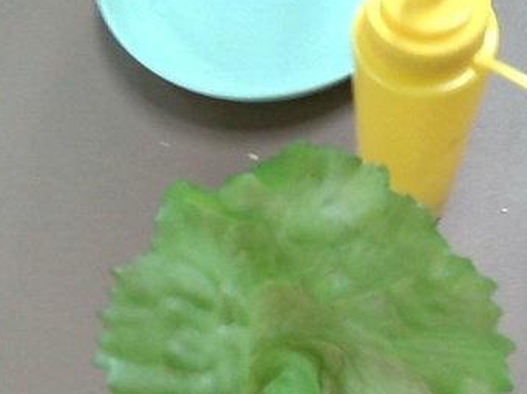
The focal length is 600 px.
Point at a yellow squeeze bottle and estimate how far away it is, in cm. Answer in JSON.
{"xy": [425, 33], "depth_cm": 17.5}
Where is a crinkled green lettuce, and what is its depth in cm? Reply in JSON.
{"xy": [302, 329], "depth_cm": 15.7}
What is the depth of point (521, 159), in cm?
32.5
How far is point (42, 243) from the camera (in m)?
0.327
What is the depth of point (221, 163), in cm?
33.4
